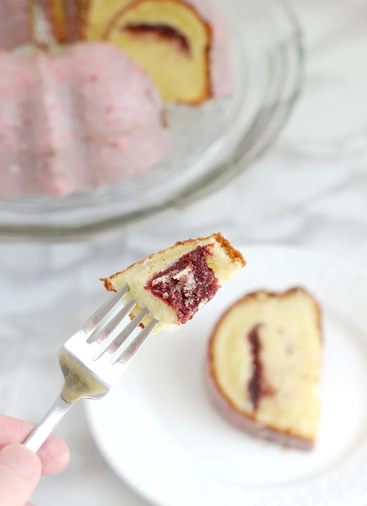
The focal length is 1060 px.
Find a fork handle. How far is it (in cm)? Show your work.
Pixel: (47, 424)
Endpoints: (29, 449), (65, 402)
Apparent size = sqrt((65 - 29)^2 + (449 - 402)^2) = 59 px
True size: about 2.8 cm
Distance from the camera = focal length * true size / apparent size = 1060 * 2.8 / 59 = 50.3 cm
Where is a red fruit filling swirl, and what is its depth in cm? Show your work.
Pixel: (256, 367)
Endpoints: (256, 325), (256, 408)
Apparent size = 408 - 325 = 83 px
True size: about 4.9 cm
Distance from the camera = focal length * true size / apparent size = 1060 * 4.9 / 83 = 62.6 cm
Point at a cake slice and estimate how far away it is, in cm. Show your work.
Pixel: (269, 367)
Endpoints: (264, 292), (272, 440)
Apparent size = sqrt((272 - 264)^2 + (440 - 292)^2) = 148 px
True size: about 8.7 cm
Distance from the camera = focal length * true size / apparent size = 1060 * 8.7 / 148 = 62.3 cm
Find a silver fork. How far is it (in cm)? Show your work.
Pixel: (93, 359)
Endpoints: (30, 448), (135, 302)
Apparent size = sqrt((135 - 30)^2 + (448 - 302)^2) = 180 px
True size: about 8.3 cm
Distance from the camera = focal length * true size / apparent size = 1060 * 8.3 / 180 = 48.9 cm
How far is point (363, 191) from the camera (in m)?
0.735
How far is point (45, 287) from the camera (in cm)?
69.2
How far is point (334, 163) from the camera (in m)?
0.750
